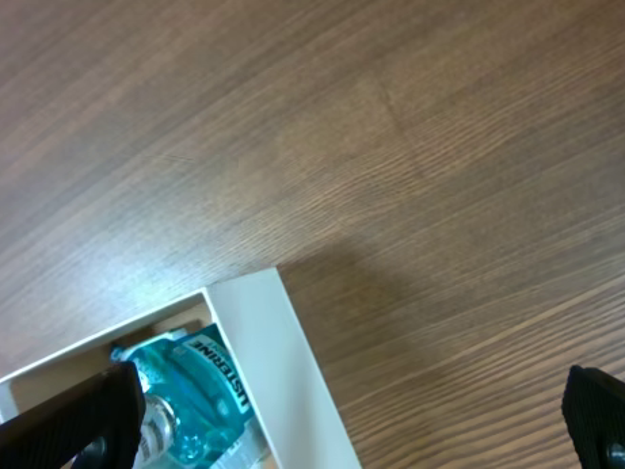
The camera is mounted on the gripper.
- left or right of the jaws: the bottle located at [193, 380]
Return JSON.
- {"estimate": "left"}
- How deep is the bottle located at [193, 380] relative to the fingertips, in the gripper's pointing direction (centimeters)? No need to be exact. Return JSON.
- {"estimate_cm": 11}
